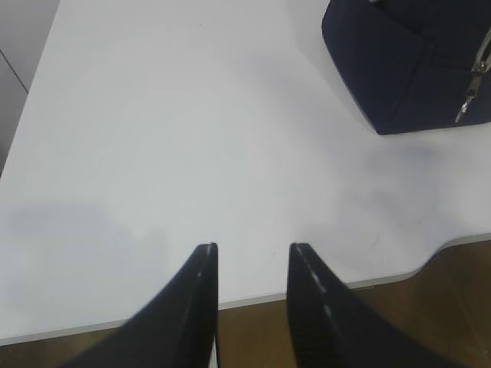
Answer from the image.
1. Is the zipper at [481, 67] beyond where the jaws end up after a 20 inches advance along their pointing direction? Yes or no?
No
2. From the wrist camera view, is the zipper at [481, 67] on the gripper's left side? Yes or no?
No
